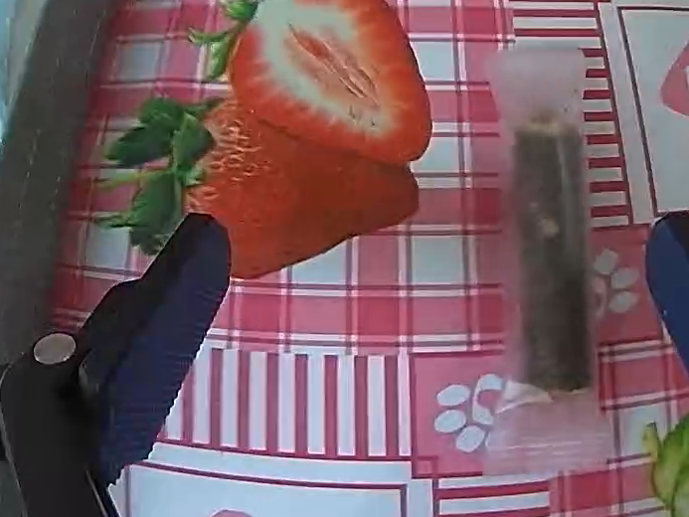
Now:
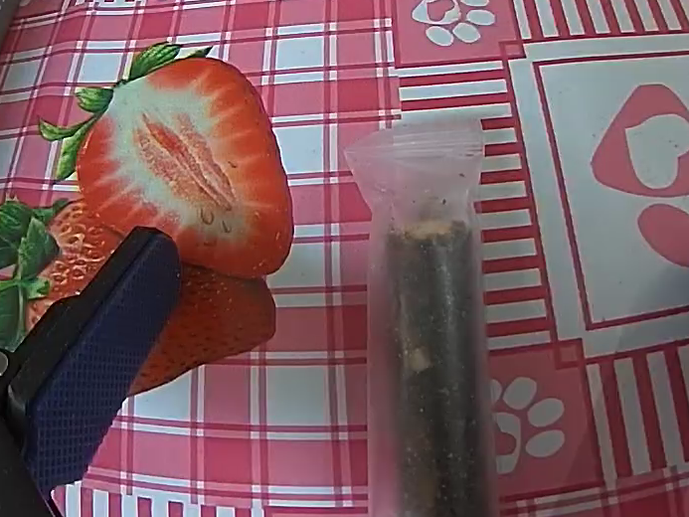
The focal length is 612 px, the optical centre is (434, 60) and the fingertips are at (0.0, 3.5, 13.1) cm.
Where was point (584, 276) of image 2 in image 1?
[653, 176]
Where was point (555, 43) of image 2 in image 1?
out of view
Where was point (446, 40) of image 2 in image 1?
out of view
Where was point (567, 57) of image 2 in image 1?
[642, 5]
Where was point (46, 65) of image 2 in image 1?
out of view
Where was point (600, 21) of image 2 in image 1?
out of view
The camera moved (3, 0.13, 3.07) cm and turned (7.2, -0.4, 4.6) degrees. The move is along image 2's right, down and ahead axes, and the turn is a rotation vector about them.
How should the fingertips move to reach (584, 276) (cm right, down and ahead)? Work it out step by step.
Same point in image 1: (653, 176)
Lens distortion: noticeable, but triangulation still works here
With the camera's turn undone = (653, 176) rotated by (-7.2, 0.4, -4.6) degrees = (677, 239)
Shift in x = 677 - 584 = 93 px
Pixels from centre = 677 - 434 = 243 px
Depth = (focal length * move right - pixels from centre * move ahead) / shift = (612 * 3 - 243 * 3.07) / 93 = (1836 - 746.01) / 93 = 1089.99 / 93 = 11.7 cm
Right of the camera: about 3.1 cm
Down from the camera: about 4.4 cm
Offset = (right, down, depth) - fingertips = (3.1, 4.4, 11.7) - (0.0, 3.5, 13.1) = (3.1, 0.9, -1.4) cm
Between the fingers? maybe
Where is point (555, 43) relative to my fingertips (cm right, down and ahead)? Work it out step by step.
Same point in image 1: out of view, so can't triangulate
Depth: about 14.1 cm
Right of the camera = (x - centre x) * depth / focal length = (555 - 434) * 14.1 / 612 = 2.8 cm
Down from the camera = (y - centre y) * depth / focal length = (43 - 60) * 14.1 / 612 = -0.4 cm
Offset = (right, down, depth) - fingertips = (2.8, -0.4, 14.1) - (0.0, 3.5, 13.1) = (2.8, -3.9, 1.0) cm
Between the fingers? no
